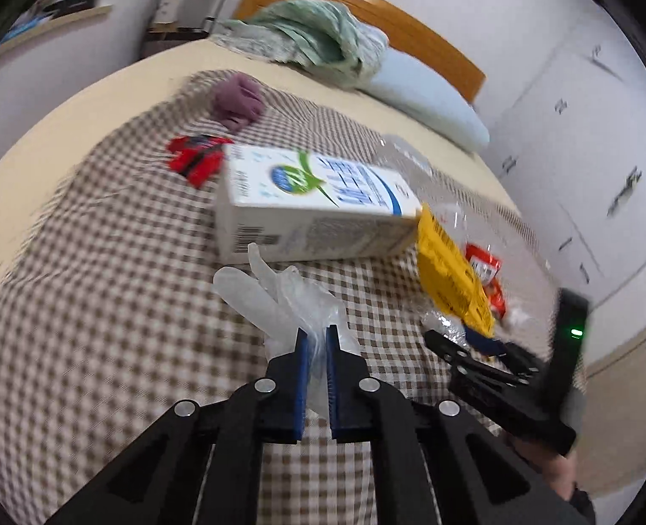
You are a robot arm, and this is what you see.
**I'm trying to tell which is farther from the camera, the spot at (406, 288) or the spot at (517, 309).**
spot at (517, 309)

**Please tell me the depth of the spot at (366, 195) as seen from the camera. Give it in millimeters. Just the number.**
213

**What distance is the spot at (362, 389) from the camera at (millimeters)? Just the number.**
70

